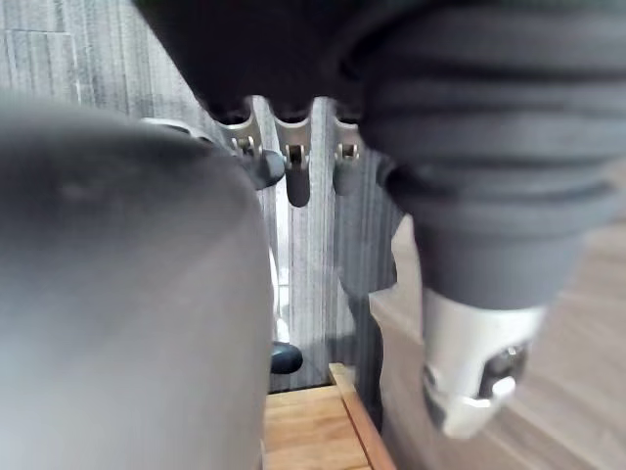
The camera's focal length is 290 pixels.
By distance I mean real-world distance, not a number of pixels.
What distance is there between pixel 189,68 and pixel 335,290?
=> 66.5 centimetres
Tell me the distance from the viewpoint to pixel 343,413.
=> 59.5 centimetres
Determine the distance from pixel 275,40 to pixel 343,413.
=> 66.1 centimetres
Any idea how far pixel 10,199 is from pixel 93,181?
=> 2.0 centimetres
